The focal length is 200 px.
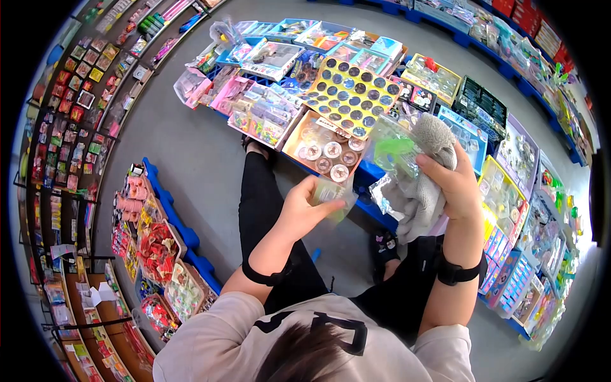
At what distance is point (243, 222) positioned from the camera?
60.8 cm

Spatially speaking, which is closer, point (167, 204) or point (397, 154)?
point (397, 154)

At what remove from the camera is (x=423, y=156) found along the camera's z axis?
0.206 meters

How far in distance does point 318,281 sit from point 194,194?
95.8cm

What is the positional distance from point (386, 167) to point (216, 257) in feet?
3.299

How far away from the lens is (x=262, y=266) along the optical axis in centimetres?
31.3

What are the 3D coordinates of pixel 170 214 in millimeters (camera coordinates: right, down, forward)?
(-813, 104, 959)

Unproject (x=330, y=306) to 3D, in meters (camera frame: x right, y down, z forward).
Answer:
(0.050, 0.226, 0.360)

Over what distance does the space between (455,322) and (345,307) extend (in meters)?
0.229

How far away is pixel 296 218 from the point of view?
300 millimetres

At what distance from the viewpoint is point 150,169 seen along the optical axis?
1107mm

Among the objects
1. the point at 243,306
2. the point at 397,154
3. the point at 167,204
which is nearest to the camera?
the point at 397,154

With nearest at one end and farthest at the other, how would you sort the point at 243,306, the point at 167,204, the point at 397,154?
the point at 397,154
the point at 243,306
the point at 167,204

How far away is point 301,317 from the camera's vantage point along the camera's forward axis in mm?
227

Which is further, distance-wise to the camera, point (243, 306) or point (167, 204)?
point (167, 204)

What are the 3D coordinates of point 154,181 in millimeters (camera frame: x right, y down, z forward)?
(-1061, -115, 1058)

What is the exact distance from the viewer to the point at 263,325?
0.695ft

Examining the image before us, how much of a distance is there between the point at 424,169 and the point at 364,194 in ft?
1.952

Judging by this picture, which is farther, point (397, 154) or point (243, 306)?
point (243, 306)

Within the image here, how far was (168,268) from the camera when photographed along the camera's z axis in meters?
0.711

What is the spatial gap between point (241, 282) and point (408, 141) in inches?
14.25

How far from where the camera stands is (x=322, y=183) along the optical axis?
0.984 ft

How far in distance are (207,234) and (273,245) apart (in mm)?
883
